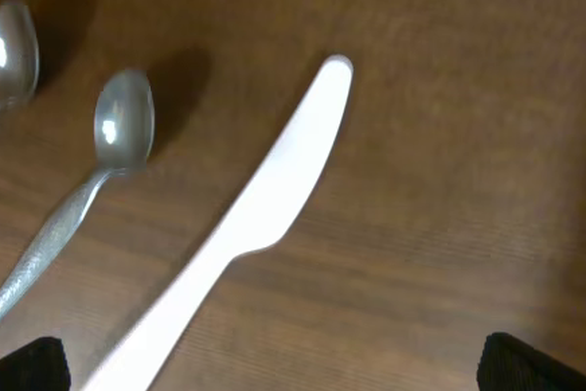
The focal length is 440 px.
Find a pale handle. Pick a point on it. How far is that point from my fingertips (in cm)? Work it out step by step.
Where the fingertips would meet: at (272, 359), depth ≈ 9.5 cm
Pale handle: at (118, 383), depth ≈ 17.9 cm
Forward = object depth − fingertip depth = 17.9 − 9.5 = 8.4 cm
Right of the fingertips ≈ -6.4 cm
Down from the fingertips ≈ 4.0 cm
Straight-line distance = √(forward² + right² + down²) = √(8.4² + (-6.4)² + 4.0²) = 11.3 cm
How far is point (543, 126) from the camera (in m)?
0.15
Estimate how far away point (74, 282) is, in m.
0.18
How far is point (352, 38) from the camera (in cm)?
16.2
